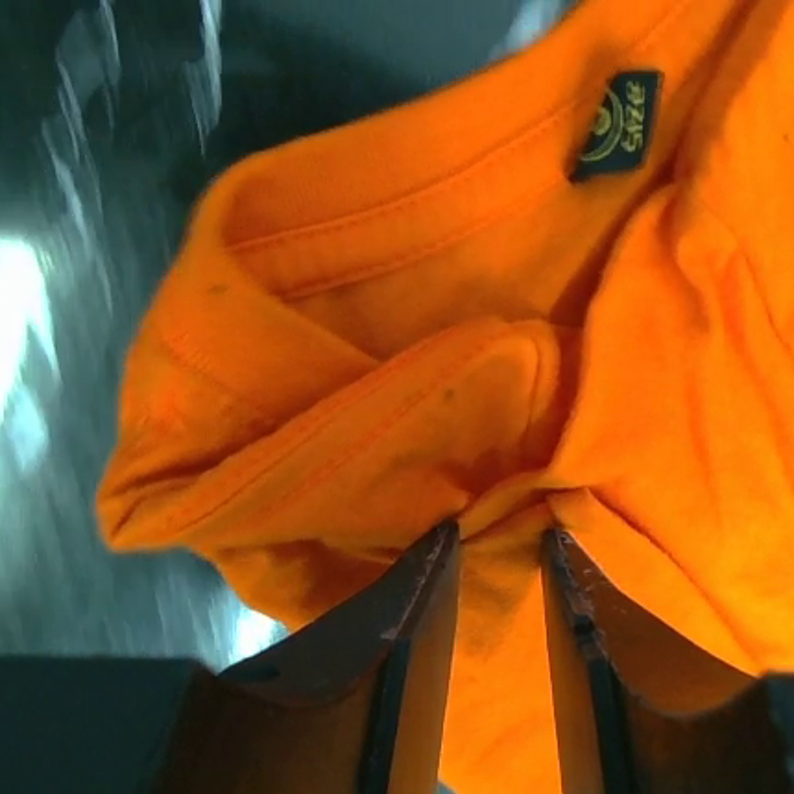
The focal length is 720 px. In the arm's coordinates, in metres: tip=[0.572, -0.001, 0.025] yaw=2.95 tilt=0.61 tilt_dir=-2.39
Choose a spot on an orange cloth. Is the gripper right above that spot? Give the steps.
Orange cloth: pixel (780, 360)
Where the gripper would land: (495, 543)
Gap right in the picture ~ 0.064 m
Gap up in the picture ~ 0.035 m
Picture right, in the arm's axes = (cos(yaw), sin(yaw)) = (cos(2.95), sin(2.95)) = (-0.982, 0.190)
Picture up, in the arm's axes = (-sin(yaw), cos(yaw)) = (-0.190, -0.982)
Move = gap right * picture right + gap up * picture up = 0.064 * (-0.982, 0.190) + 0.035 * (-0.190, -0.982) = (-0.069, -0.022) m
Target = tip + move = (0.572, -0.001) + (-0.069, -0.022) = (0.503, -0.023) m
Distance to move = sqrt((-0.069)**2 + (-0.022)**2) = 0.072 m
Lined up (within 0.02 m)? 0.072 >= 0.02, so no
